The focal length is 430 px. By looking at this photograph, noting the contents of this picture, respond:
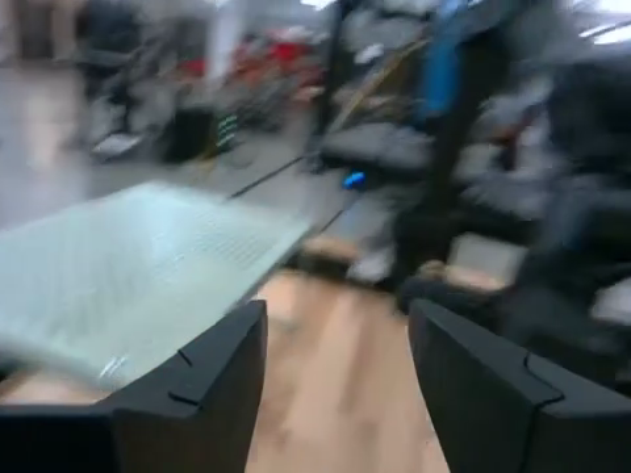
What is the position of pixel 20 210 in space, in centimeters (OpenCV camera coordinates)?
(-199.5, -17.3, 279.8)

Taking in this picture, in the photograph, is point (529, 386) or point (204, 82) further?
point (204, 82)

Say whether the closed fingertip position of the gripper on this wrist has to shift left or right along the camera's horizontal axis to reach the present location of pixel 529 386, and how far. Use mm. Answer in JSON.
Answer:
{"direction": "right", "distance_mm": 25}

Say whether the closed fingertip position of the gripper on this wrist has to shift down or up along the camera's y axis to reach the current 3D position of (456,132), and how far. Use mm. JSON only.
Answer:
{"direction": "up", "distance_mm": 155}

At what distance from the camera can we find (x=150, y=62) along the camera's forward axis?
14.003 ft

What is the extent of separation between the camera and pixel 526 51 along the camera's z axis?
360 mm

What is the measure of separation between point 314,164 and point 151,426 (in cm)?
111.9

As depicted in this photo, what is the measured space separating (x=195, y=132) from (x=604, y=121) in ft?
13.868

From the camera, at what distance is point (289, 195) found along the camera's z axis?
393.0cm

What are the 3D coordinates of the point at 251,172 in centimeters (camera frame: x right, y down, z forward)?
(-65.0, -64.5, 431.3)

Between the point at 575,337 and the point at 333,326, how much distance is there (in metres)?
0.372

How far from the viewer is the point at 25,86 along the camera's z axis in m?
4.596

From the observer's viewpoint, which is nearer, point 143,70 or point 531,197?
point 531,197

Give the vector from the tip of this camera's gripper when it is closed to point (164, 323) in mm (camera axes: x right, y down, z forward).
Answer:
(-108, 38, 171)

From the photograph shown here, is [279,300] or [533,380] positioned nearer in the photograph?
[533,380]

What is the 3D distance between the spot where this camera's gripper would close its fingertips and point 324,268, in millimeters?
607

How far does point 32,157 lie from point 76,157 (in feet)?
1.230

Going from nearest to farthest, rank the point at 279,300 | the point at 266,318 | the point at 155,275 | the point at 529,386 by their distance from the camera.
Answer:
the point at 529,386 < the point at 266,318 < the point at 155,275 < the point at 279,300

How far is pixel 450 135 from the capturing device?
561mm

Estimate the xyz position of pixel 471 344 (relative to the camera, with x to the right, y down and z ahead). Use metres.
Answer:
(0.029, 0.020, 0.080)

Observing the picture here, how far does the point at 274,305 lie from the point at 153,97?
4303 mm

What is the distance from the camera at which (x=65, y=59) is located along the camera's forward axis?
463.6cm

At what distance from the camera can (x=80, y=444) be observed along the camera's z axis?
0.034 meters

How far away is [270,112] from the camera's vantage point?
5.042 m

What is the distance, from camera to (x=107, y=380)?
0.736 feet

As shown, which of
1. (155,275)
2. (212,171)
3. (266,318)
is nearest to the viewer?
(266,318)

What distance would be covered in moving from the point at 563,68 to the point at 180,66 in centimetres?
483.9
